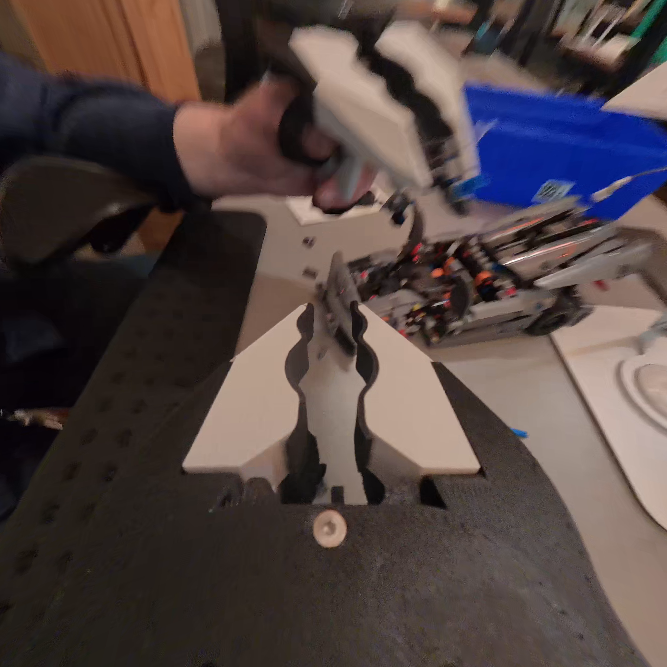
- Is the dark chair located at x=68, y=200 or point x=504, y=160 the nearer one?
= dark chair located at x=68, y=200
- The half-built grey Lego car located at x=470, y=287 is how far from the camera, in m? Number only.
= 0.206
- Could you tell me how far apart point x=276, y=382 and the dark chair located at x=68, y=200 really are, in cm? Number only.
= 23.9
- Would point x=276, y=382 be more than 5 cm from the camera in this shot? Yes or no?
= Yes
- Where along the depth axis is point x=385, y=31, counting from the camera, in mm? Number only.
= 146
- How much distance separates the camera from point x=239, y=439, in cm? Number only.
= 6.9
